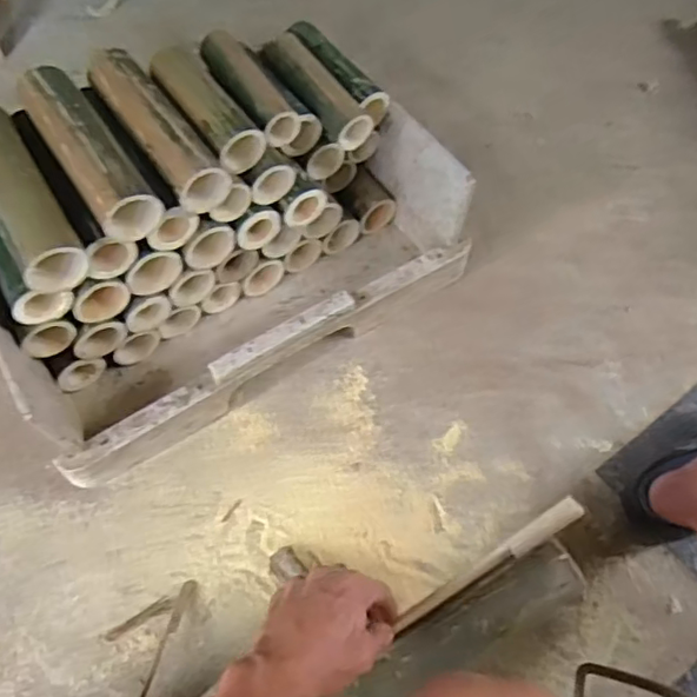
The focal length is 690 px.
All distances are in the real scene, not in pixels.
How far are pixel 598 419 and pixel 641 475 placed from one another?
0.307 feet

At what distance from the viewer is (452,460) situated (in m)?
0.88

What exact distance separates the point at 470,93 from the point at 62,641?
1047 millimetres

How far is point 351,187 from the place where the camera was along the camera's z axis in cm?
104.5

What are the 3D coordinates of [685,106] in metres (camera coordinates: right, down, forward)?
(0.603, -0.432, 1.241)

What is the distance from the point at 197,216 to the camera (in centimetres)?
80.9

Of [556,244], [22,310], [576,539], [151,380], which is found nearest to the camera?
[22,310]

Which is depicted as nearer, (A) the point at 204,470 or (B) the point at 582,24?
(A) the point at 204,470

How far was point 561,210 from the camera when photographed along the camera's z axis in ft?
3.64

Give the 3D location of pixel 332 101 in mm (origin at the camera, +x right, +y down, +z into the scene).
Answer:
(-20, -307, 862)

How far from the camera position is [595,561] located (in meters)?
0.82

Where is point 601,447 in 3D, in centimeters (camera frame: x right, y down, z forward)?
(32.7, 12.9, 89.9)

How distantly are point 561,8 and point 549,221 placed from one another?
573mm

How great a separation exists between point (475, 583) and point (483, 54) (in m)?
1.04

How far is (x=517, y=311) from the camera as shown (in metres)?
1.01

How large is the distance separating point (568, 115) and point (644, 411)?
577mm

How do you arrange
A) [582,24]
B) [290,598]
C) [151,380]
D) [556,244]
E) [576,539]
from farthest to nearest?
[582,24] > [556,244] > [151,380] > [576,539] > [290,598]

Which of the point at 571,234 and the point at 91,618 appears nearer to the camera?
the point at 91,618

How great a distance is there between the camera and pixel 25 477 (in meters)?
0.85

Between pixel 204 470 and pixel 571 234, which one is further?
pixel 571 234

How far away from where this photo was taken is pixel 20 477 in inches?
33.58

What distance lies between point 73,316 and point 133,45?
28.01 inches

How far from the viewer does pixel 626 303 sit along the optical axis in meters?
1.02
